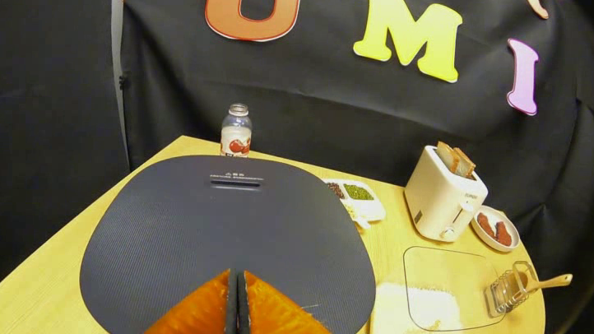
1. how far is it pixel (357, 164) to pixel (233, 107)
Use mm.
480 millimetres.
2. What is the distance between pixel (442, 228) and pixel (270, 171), measured point to point, in mm?
447 millimetres.
3. Camera-to-pixel (357, 164) range, in mm?
844 millimetres.
4. For this image, is the camera closer to pixel (270, 171) or not, when compared with pixel (299, 15)? Write 1 for yes and 0 for no.
1
5. Say how far pixel (421, 248) is from pixel (299, 15). Use mm.
744 millimetres.
6. Give me the depth of pixel (421, 248). Use mm.
497 millimetres.
